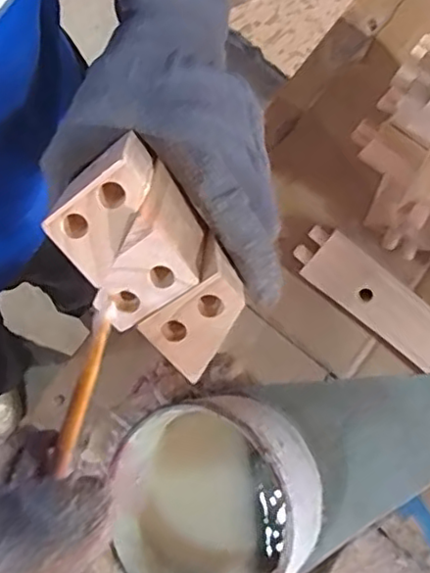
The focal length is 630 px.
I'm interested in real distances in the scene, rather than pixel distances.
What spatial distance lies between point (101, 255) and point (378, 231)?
0.308 meters

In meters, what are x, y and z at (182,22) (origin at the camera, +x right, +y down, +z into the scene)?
(-0.015, -0.123, 0.276)

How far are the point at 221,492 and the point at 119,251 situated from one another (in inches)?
5.36

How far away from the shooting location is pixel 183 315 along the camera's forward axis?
24.3cm

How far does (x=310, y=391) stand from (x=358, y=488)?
0.143 feet

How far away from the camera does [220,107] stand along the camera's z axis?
271mm

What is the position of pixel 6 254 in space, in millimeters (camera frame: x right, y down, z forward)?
(-125, -20, 369)

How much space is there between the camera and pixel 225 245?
25.3 centimetres

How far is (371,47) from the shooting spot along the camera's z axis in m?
0.516

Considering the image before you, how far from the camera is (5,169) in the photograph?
0.977 ft

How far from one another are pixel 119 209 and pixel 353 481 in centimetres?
15.9

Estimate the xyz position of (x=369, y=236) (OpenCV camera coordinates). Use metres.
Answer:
(0.119, -0.042, 0.498)

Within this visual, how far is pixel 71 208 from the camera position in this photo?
8.77 inches

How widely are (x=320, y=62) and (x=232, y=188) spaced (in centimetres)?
31.5

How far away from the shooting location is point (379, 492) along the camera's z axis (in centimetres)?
28.8

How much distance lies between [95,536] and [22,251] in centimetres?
27.7

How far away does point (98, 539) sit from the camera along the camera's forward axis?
0.467 feet

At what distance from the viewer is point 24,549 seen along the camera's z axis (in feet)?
0.456
